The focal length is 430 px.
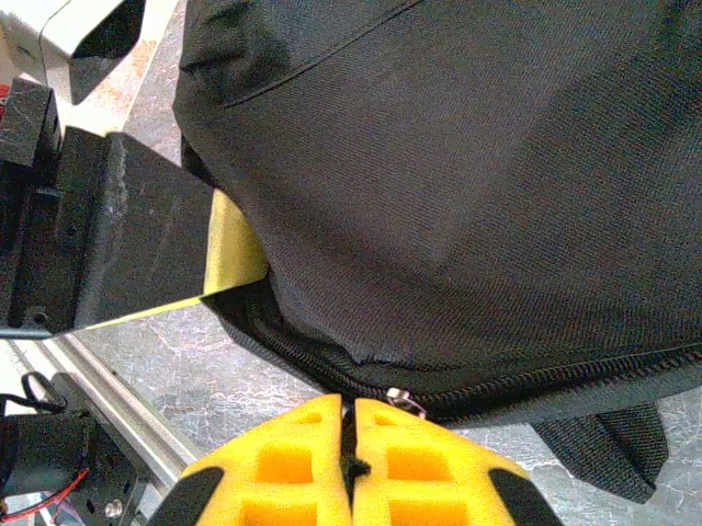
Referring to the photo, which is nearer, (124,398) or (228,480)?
(228,480)

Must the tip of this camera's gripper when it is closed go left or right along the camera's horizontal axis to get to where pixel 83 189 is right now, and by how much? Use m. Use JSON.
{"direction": "left", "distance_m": 0.083}

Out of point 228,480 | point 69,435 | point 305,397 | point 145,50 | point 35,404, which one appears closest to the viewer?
point 228,480

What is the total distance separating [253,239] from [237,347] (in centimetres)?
18.4

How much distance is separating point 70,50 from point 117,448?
334mm

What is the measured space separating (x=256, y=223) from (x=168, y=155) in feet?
1.191

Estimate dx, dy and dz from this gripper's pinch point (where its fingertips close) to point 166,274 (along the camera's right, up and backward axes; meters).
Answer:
(-0.060, 0.030, -0.041)

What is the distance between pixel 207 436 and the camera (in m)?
0.315

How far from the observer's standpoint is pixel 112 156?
0.427 feet

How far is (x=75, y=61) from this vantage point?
0.466 feet

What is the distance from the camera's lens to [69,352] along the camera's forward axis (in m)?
0.465

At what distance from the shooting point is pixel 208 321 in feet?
1.145

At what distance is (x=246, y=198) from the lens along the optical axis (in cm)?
16.2

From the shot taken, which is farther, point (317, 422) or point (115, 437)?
point (115, 437)

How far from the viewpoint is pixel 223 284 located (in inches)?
5.74

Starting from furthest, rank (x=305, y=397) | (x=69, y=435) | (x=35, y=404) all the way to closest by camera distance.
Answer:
(x=35, y=404)
(x=69, y=435)
(x=305, y=397)

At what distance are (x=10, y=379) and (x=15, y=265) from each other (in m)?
0.525

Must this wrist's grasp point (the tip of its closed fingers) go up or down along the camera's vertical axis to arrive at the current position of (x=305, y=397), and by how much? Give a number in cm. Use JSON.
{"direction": "down", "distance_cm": 5.4}

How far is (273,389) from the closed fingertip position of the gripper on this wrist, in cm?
21.3

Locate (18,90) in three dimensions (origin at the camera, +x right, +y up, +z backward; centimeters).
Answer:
(-8.8, 4.4, -11.0)

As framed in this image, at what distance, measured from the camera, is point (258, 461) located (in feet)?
0.220

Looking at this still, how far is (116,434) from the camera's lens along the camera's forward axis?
1.214 ft

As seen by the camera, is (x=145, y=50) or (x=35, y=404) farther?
(x=145, y=50)

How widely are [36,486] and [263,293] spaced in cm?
33.5

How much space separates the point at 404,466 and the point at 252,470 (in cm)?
2.5

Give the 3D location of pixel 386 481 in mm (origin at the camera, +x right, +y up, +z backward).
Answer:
(4, -32, -62)

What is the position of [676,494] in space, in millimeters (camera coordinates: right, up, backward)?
(125, -92, -166)
